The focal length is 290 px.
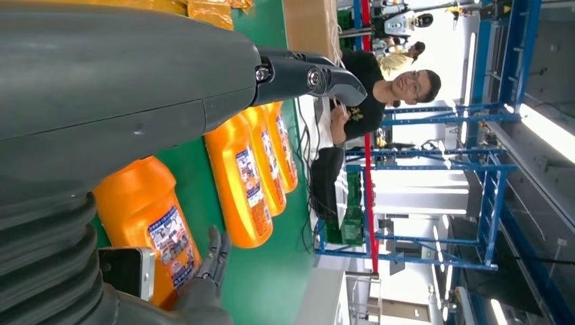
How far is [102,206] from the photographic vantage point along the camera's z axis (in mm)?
275

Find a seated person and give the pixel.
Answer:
(380, 88)
